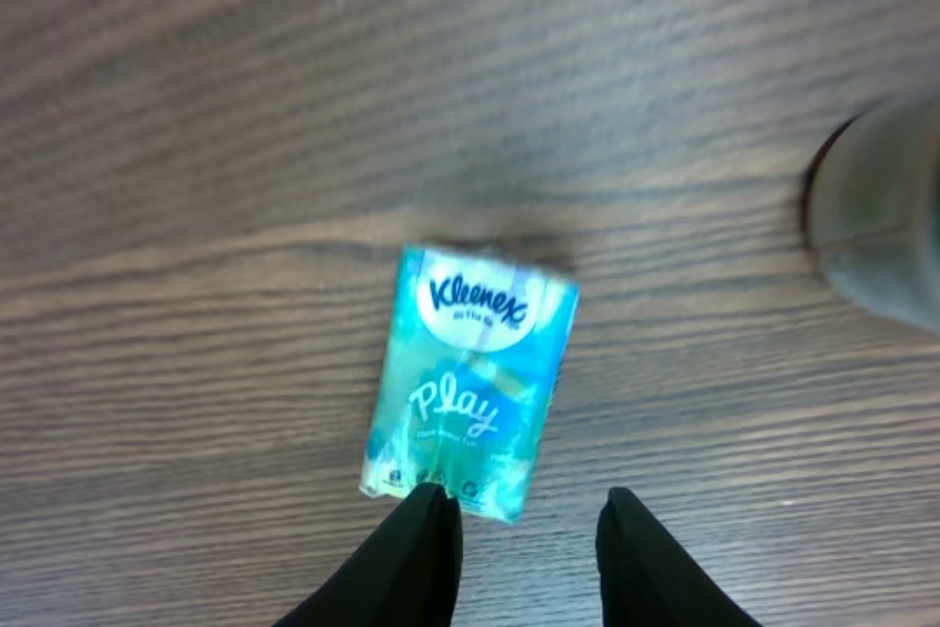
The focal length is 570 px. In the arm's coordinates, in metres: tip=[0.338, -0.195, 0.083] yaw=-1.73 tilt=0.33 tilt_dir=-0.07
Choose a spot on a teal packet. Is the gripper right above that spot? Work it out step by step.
Teal packet: at (481, 319)
Spot straight below the gripper: (523, 405)
Gap right in the picture ≈ -0.012 m
Gap up in the picture ≈ 0.024 m
Picture right, in the arm's axes = (cos(yaw), sin(yaw)) = (cos(-1.73), sin(-1.73)) = (-0.159, -0.987)
Picture up, in the arm's axes = (-sin(yaw), cos(yaw)) = (0.987, -0.159)
Move = gap right × picture right + gap up × picture up = -0.012 × (-0.159, -0.987) + 0.024 × (0.987, -0.159) = (0.026, 0.008) m
Target = tip + move = (0.338, -0.195) + (0.026, 0.008) = (0.364, -0.187) m
Distance to move = √(0.026² + 0.008²) = 0.027 m
Lined up (within 0.02 m)? 0.027 ≥ 0.02, so no
